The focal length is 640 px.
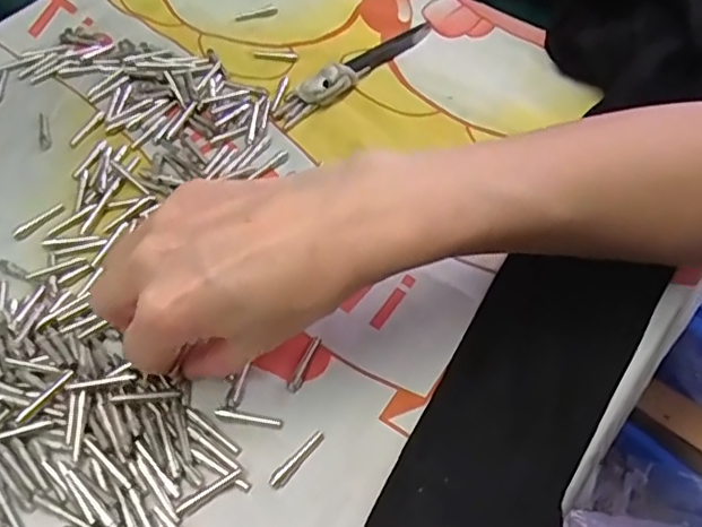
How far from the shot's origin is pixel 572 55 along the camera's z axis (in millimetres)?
382

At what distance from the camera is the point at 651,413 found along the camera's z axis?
37.87 inches

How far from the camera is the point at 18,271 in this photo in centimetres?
32.2

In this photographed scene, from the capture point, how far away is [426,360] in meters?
0.292

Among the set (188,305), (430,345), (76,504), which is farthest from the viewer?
(430,345)

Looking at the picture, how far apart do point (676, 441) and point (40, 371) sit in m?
0.917

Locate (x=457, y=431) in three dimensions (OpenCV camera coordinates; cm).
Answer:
(4.6, 7.2, 27.7)

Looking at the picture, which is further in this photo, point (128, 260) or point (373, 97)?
point (373, 97)

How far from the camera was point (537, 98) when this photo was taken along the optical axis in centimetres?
38.4

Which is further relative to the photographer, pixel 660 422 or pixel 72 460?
pixel 660 422

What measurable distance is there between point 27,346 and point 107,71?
192 mm

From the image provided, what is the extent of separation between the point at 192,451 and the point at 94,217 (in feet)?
0.468

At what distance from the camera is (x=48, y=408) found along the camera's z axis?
277 millimetres

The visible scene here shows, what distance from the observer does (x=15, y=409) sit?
278 mm

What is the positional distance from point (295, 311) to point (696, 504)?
850 mm

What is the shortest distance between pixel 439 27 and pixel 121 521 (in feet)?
1.135

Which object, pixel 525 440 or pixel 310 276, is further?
pixel 525 440

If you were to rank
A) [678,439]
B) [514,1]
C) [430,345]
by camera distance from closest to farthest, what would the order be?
[430,345] → [514,1] → [678,439]

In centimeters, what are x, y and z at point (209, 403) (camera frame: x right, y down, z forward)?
(-6.2, 6.1, 28.2)

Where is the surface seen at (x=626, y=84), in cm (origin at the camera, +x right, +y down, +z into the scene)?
(15.8, -10.3, 36.9)

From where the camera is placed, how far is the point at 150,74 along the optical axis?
0.395 metres

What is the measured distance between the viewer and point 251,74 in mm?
407

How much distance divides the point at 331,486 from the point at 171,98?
0.815 feet
